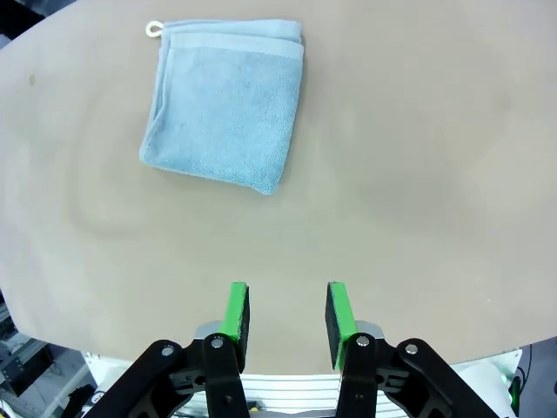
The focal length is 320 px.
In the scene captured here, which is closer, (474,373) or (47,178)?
(47,178)

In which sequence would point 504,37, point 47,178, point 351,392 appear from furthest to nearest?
point 47,178
point 504,37
point 351,392

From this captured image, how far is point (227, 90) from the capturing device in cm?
33.5

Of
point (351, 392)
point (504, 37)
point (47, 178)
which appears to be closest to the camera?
point (351, 392)

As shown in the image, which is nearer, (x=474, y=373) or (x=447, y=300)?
(x=447, y=300)

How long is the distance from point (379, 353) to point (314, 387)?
59.5 centimetres

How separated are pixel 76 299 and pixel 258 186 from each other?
0.39 meters

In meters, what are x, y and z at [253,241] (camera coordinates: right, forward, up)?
(-0.031, 0.381, -0.032)

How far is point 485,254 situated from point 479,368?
1.114 ft

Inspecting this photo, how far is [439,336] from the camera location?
0.38 metres

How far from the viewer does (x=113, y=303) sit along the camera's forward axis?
440mm

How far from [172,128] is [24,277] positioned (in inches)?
17.80

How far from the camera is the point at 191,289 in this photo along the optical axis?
411 millimetres

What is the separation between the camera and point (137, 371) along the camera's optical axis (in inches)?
3.37

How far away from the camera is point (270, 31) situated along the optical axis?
30.9cm

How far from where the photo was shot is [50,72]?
36.0 cm

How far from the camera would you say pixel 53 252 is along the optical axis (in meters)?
0.44

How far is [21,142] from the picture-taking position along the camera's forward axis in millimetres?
396

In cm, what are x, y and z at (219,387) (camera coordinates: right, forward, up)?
(-1.7, 8.0, -5.0)

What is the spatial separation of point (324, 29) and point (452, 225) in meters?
0.28

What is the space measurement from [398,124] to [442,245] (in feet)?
0.51

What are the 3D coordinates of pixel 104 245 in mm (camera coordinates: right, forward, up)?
(-256, 414, -44)

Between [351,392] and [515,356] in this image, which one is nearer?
[351,392]
